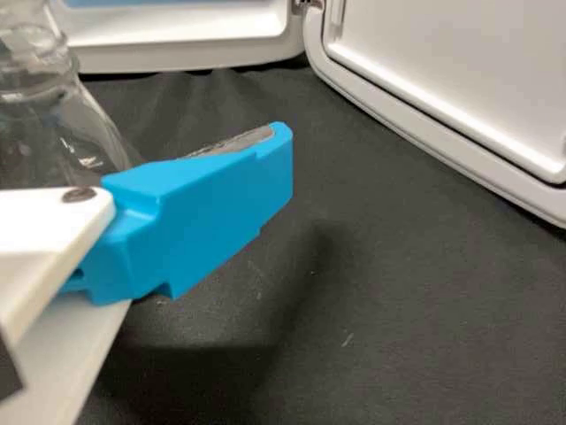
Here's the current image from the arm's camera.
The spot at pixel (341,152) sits 28.1 centimeters from the camera.
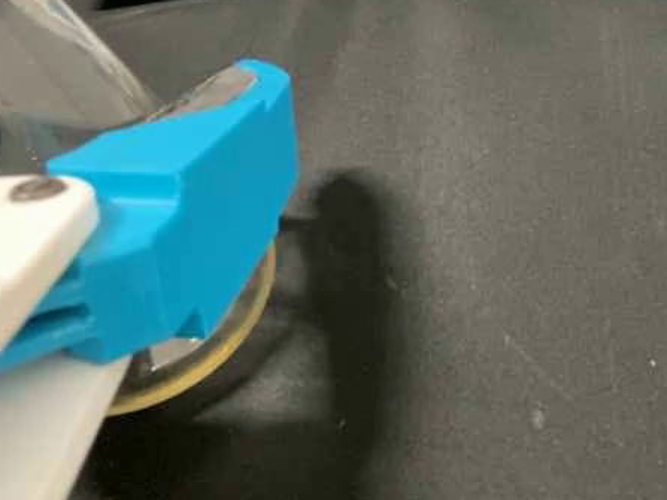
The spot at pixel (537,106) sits 22.2 centimeters from the camera.
